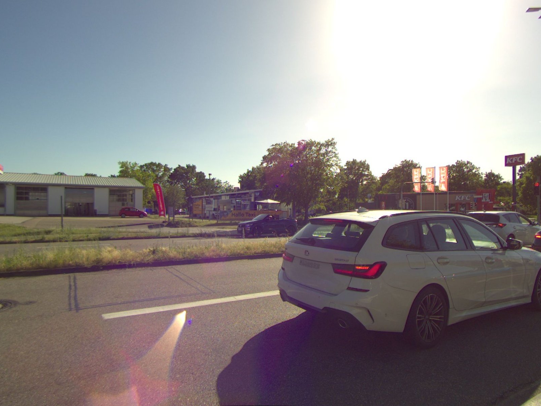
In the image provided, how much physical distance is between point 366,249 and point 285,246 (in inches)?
43.9

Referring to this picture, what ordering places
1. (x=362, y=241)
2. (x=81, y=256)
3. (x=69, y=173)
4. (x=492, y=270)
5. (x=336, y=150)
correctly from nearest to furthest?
(x=362, y=241)
(x=492, y=270)
(x=81, y=256)
(x=336, y=150)
(x=69, y=173)

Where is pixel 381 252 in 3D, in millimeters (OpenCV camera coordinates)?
(1152, 489, 3489)

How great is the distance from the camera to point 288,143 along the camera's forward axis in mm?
33526

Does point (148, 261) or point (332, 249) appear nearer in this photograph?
point (332, 249)

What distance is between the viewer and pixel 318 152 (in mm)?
32122

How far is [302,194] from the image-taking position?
1255 inches

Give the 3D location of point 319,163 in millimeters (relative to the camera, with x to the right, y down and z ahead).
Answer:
(4833, -3795, 33309)

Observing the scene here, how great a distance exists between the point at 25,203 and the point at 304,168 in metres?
40.6

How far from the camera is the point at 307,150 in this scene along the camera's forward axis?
112 ft

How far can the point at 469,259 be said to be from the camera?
163 inches

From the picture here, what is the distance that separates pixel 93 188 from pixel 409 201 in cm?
6486

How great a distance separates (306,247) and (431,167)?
60214mm

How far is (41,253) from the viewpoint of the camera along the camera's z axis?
7692 mm

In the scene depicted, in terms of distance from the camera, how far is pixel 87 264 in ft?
24.5

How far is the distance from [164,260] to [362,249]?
6.19 m

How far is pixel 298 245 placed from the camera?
396 centimetres

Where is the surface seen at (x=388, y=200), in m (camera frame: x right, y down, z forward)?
(27.36, -0.65, 78.26)

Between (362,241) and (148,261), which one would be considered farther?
(148,261)

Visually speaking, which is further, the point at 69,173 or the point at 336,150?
the point at 69,173

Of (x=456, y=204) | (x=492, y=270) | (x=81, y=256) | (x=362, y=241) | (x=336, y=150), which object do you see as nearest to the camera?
(x=362, y=241)

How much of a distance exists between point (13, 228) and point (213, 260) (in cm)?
1953

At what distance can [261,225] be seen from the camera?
21506mm
